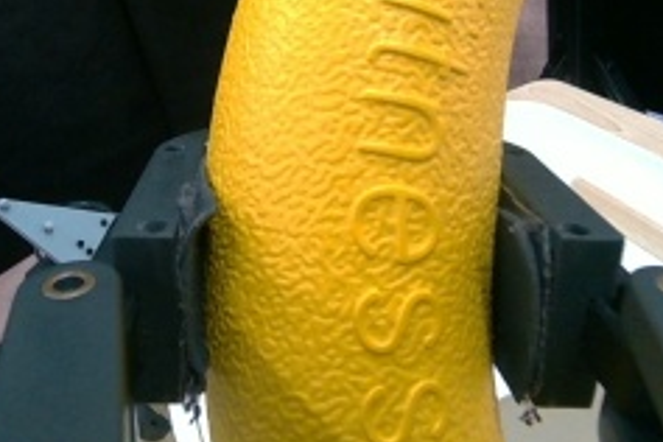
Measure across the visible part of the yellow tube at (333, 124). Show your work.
True size ≈ 3.9 cm
Edges: (216, 101), (498, 158)
Size in the image = √((498 - 216)² + (158 - 101)²) = 288 px
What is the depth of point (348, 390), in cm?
7.3
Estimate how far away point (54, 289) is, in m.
0.069
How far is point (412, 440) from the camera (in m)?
0.073
